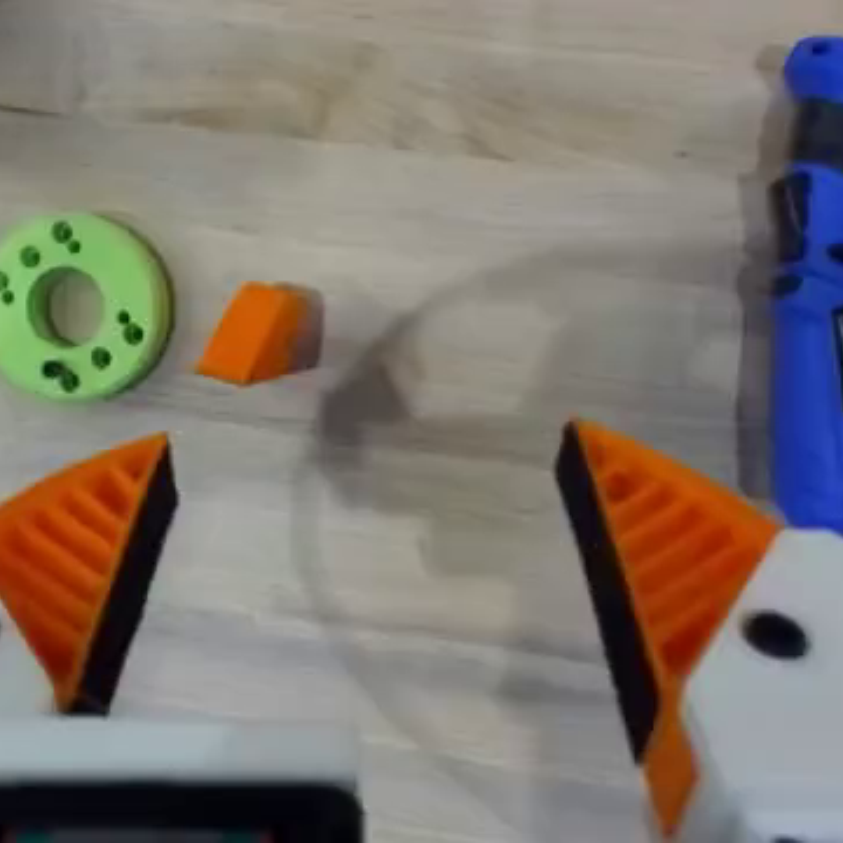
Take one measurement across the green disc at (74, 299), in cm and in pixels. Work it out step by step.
Actual span ≈ 8.5 cm
Edge pixels: (74, 216), (74, 399)
Span in the image = 399 − 216 = 183 px
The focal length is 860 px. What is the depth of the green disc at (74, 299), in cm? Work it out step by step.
Distance = focal length × actual span ÷ span in the image = 860 × 8.5 ÷ 183 = 39.9 cm
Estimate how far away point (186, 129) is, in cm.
40.8
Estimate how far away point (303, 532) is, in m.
0.414
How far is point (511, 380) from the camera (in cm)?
39.8
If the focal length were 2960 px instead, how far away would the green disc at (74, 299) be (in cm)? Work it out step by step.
Distance = focal length × actual span ÷ span in the image = 2960 × 8.5 ÷ 183 = 137.5 cm
